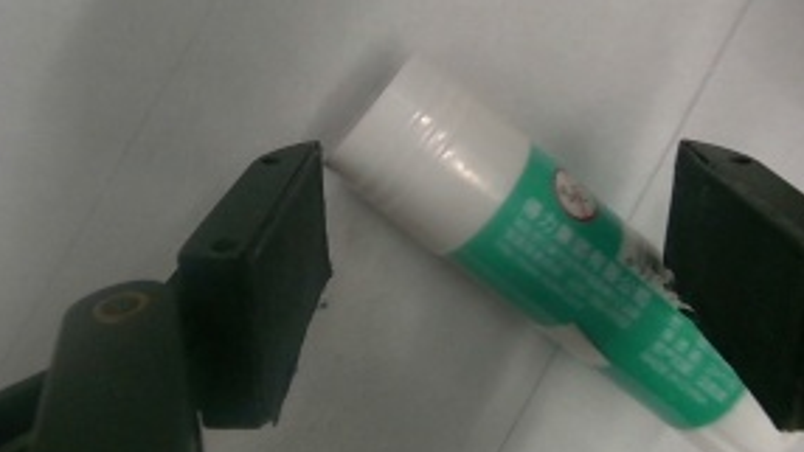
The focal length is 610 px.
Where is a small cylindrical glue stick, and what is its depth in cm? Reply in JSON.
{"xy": [437, 161], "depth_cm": 9.5}
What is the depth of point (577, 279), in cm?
10.0
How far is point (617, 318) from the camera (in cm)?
10.2
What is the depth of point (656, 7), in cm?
12.6
